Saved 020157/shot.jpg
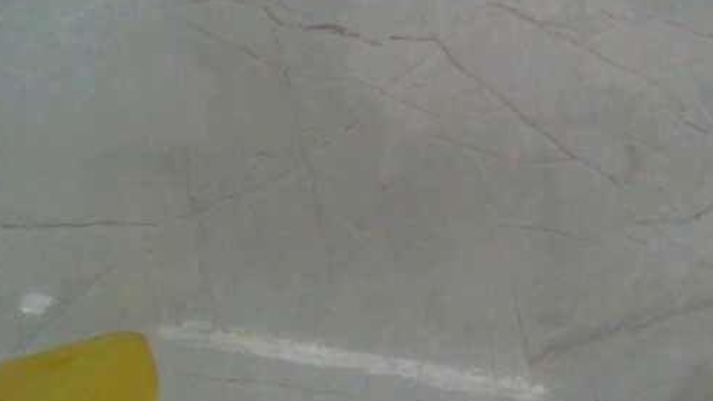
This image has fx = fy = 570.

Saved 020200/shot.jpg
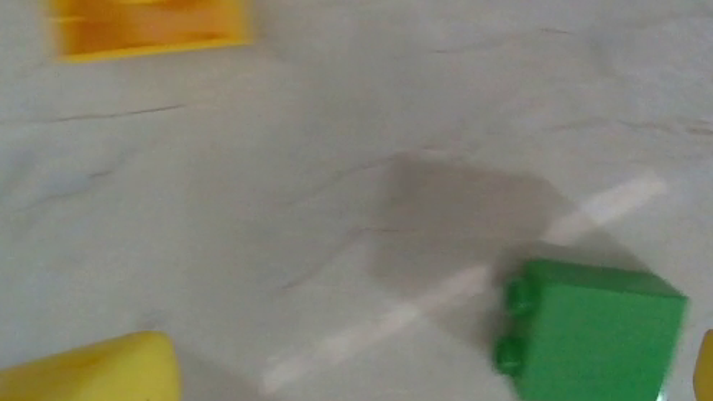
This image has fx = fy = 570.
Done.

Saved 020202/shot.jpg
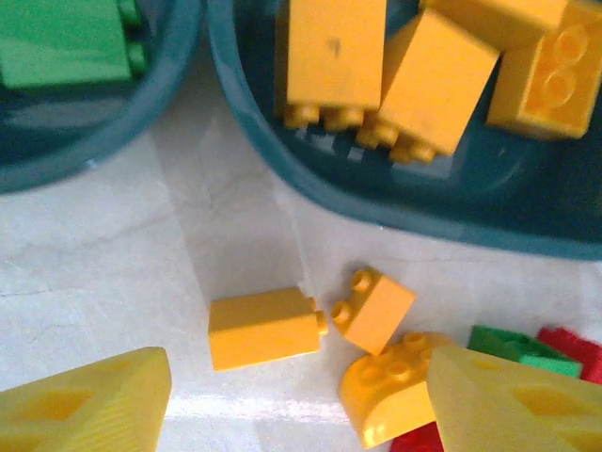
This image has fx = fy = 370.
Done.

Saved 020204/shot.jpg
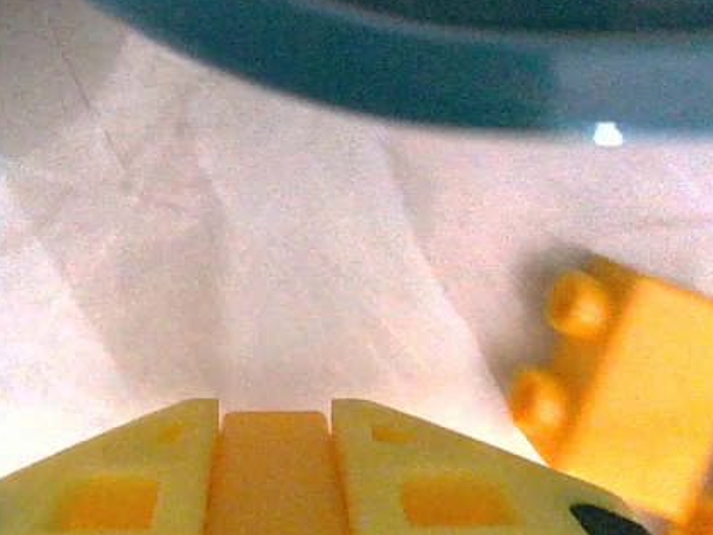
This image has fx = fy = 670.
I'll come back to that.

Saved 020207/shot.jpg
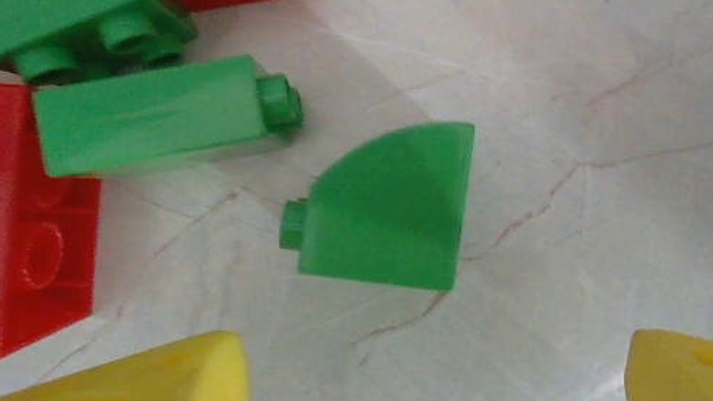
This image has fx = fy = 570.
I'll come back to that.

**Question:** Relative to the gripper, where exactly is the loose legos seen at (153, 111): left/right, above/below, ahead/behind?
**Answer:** 5.0 cm left, 3.5 cm up, 2.4 cm forward

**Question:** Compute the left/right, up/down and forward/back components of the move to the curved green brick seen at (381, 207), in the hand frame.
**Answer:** 1.0 cm left, 1.5 cm up, 2.4 cm forward

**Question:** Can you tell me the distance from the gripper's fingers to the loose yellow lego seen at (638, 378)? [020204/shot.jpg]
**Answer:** 5.1 cm

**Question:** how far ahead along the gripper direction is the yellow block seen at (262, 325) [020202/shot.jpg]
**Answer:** 3.3 cm

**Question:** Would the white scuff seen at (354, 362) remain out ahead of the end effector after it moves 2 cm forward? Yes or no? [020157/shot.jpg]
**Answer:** Yes

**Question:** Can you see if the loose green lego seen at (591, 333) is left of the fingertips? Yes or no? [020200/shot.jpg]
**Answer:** No

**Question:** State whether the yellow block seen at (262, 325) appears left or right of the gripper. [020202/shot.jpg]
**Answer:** Left

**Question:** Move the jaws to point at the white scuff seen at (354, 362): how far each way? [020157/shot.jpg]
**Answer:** 1.9 cm left, 3.2 cm down

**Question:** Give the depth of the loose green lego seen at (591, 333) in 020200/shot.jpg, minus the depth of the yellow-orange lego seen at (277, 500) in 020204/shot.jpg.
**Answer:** 6.8 cm

